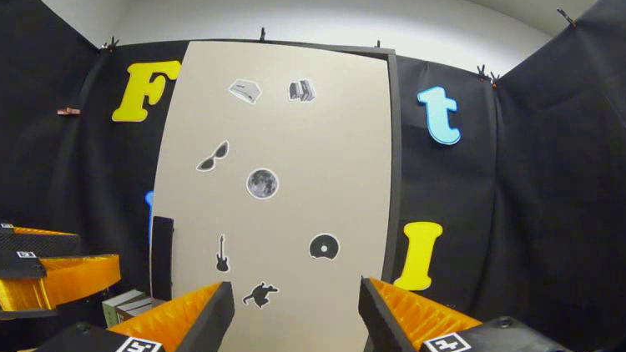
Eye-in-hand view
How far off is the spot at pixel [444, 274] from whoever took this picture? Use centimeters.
87.2 centimeters
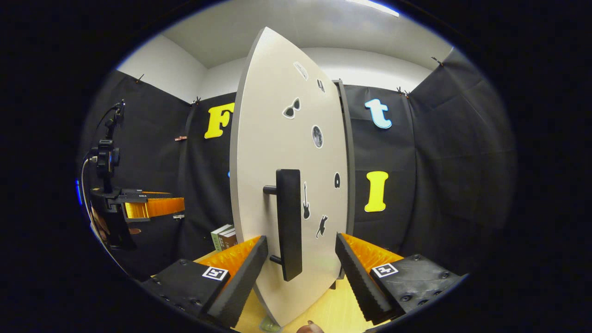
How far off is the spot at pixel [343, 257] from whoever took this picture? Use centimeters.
10.9 centimeters
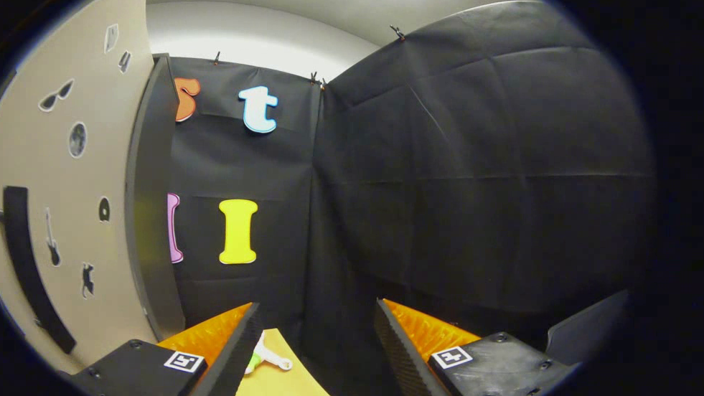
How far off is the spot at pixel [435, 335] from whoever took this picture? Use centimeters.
9.4 centimeters
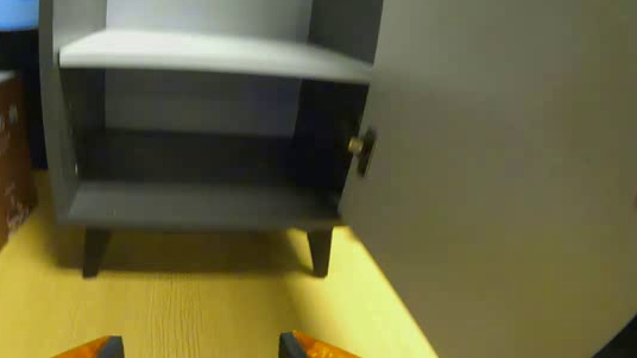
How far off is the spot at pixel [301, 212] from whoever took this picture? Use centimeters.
46.8 centimeters
